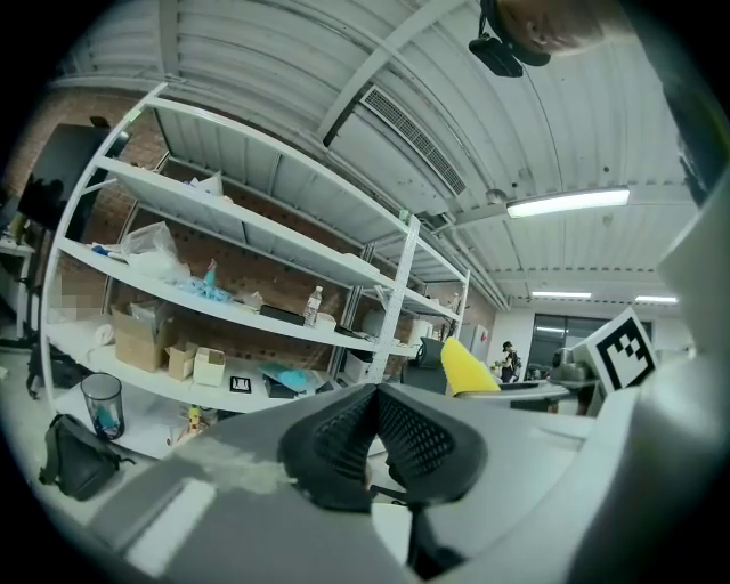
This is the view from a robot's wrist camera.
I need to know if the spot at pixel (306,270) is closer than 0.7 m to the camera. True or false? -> false
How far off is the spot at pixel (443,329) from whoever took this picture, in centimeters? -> 224.2 cm
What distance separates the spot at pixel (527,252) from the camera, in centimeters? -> 209.9 cm
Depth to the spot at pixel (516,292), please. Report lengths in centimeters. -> 350.8 cm
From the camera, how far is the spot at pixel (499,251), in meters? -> 2.396 m
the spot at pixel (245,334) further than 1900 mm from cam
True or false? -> false
